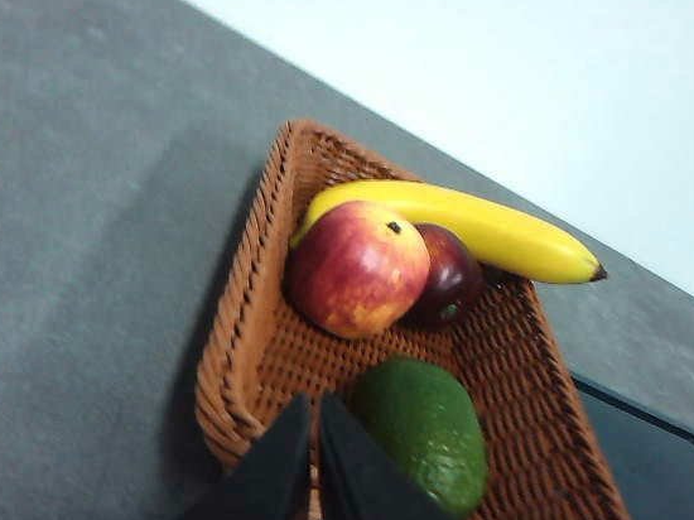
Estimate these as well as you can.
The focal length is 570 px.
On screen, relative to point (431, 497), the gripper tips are higher.
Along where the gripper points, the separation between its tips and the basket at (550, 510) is 10.5cm.
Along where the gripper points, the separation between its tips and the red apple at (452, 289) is 21.4cm.
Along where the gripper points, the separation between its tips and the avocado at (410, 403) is 10.0cm.
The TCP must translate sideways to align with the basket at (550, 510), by 10.7cm to the right.
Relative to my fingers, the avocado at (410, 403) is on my right.
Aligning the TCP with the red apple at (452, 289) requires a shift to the right.
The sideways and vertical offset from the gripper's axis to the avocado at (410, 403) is 3.9cm to the right and 6.4cm down.
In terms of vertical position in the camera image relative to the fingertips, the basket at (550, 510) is further down.
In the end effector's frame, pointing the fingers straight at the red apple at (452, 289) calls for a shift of 8.2cm to the right and 5.9cm down.
